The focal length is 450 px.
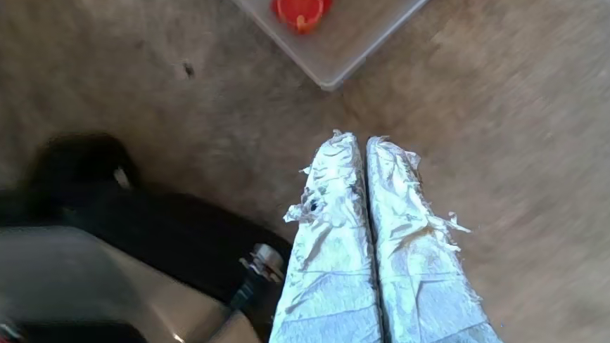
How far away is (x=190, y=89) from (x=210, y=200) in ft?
0.506

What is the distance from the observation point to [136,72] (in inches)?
21.97

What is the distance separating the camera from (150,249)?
373 mm

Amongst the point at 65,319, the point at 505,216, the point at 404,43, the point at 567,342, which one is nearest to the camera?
the point at 65,319

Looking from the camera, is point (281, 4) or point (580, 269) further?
point (580, 269)

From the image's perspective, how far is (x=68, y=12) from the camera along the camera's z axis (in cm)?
53.5

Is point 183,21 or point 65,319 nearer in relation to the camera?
point 65,319

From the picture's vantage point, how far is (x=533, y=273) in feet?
2.067

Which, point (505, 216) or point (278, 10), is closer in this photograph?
point (278, 10)

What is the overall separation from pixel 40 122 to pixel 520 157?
61.8 cm

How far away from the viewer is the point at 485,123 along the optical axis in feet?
1.766

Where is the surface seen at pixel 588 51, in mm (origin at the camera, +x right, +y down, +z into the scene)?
(317, -134, 492)

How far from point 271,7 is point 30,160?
40.4 cm

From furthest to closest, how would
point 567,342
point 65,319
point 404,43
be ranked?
1. point 567,342
2. point 404,43
3. point 65,319

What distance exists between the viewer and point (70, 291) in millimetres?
380

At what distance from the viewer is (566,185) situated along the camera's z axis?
0.565 metres

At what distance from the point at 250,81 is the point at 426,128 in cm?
22.0

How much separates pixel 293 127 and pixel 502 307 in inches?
16.39

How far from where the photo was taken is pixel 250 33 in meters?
0.523

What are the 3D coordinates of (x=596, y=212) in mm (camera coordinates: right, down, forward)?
(385, 54, 577)

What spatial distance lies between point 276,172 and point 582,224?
0.415 m

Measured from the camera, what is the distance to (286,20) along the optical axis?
46.2 cm

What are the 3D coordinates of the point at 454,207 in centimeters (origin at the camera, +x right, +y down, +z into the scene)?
(19.9, 4.8, 59.2)
